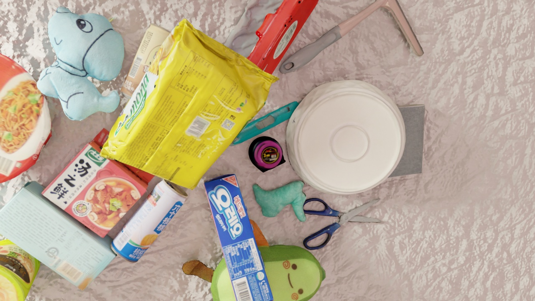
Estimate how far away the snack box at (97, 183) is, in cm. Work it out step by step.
Opposite edges: (108, 131), (46, 198)
Physical size across the line of sight ≈ 14.2 cm
Size in pixels = √((108 − 46)² + (198 − 131)²) = 91 px
Focal length ≈ 380 px
Depth = focal length × physical size / size in pixels = 380 × 14.2 / 91 = 59.3 cm
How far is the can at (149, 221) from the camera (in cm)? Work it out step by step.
Opposite edges: (177, 185), (121, 257)
Physical size across the line of sight ≈ 14.6 cm
Size in pixels = √((177 − 121)² + (257 − 185)²) = 91 px
Depth = focal length × physical size / size in pixels = 380 × 14.6 / 91 = 61.0 cm
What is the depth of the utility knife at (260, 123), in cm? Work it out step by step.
Opposite edges: (230, 145), (298, 102)
Physical size across the line of sight ≈ 13.7 cm
Size in pixels = √((298 − 230)² + (145 − 102)²) = 80 px
Depth = focal length × physical size / size in pixels = 380 × 13.7 / 80 = 65.1 cm
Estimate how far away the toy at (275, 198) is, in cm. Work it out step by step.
Opposite edges: (255, 199), (305, 199)
Physical size across the line of sight ≈ 8.9 cm
Size in pixels = 305 − 255 = 50 px
Depth = focal length × physical size / size in pixels = 380 × 8.9 / 50 = 67.6 cm
